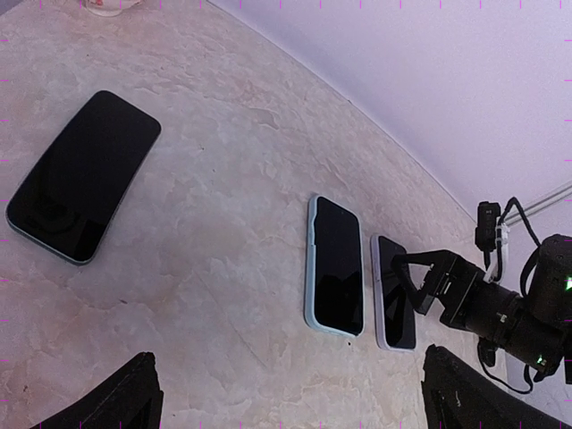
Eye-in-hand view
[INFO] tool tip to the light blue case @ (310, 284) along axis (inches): 7
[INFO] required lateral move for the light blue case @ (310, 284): right
